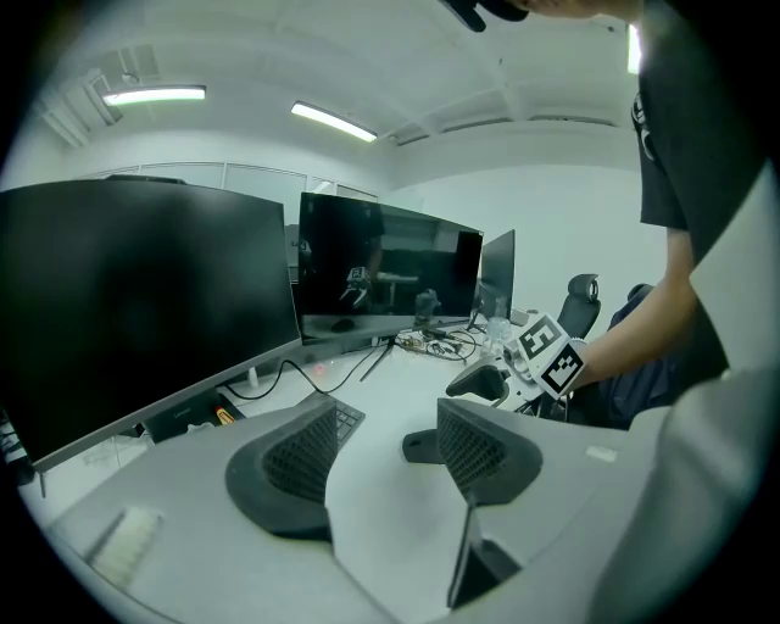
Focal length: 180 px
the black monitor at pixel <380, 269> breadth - 0.36 m
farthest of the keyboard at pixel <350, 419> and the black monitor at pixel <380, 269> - The black monitor
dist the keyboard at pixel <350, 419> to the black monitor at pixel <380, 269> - 0.36 m
